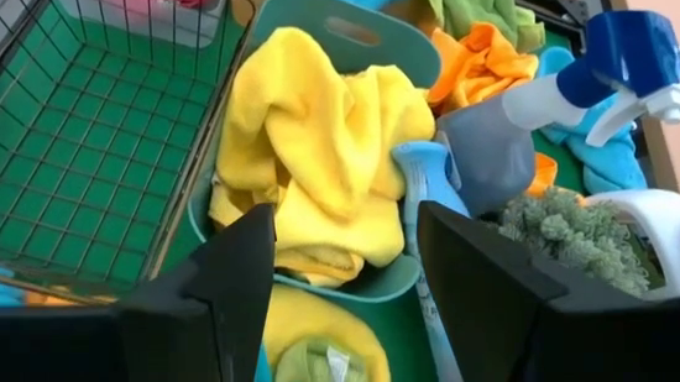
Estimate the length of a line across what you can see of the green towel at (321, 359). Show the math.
Real span: about 7.0 cm
Edges: (280, 359), (362, 359)
Apparent span = 362 - 280 = 82 px
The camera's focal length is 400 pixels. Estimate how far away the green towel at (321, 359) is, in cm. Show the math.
Distance from the camera = focal length * real span / apparent span = 400 * 7.0 / 82 = 34.1 cm
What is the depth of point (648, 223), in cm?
36.3
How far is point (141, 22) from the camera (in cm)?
44.9
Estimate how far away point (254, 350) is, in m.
0.08
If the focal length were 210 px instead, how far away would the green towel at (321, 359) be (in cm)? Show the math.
Distance from the camera = focal length * real span / apparent span = 210 * 7.0 / 82 = 17.9 cm
